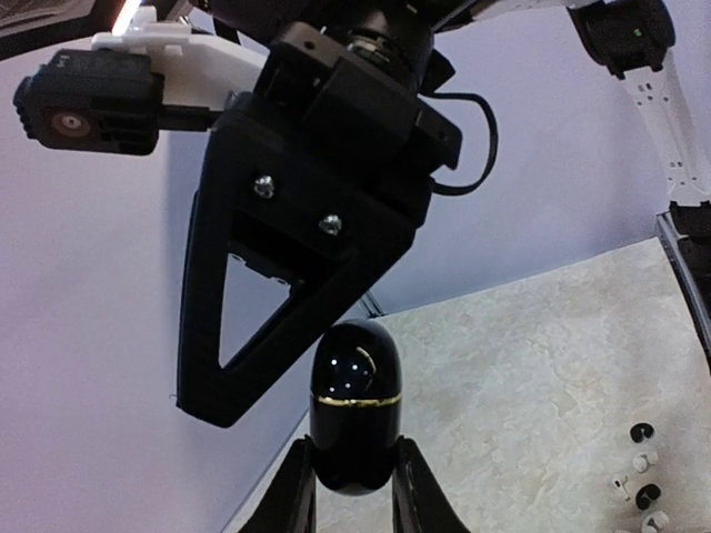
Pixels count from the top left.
Query: The glossy black earbud at [357, 380] width, in inches? Format: JSON
Result: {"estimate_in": 0.8}
Query: How much distance separates the camera from the glossy black earbud at [357, 380], in inches? Format: JSON
Result: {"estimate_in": 3.1}
